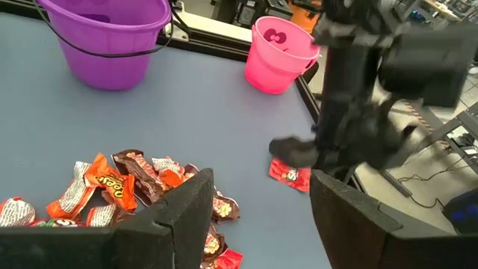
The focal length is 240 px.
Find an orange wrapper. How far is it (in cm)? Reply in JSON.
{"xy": [103, 176], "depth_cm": 26.9}
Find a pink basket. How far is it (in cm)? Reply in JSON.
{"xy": [282, 52], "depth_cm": 45.5}
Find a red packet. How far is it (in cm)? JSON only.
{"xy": [293, 176], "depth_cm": 41.2}
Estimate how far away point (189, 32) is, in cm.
54.9
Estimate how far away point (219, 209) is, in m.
0.309
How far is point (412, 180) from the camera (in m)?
2.035
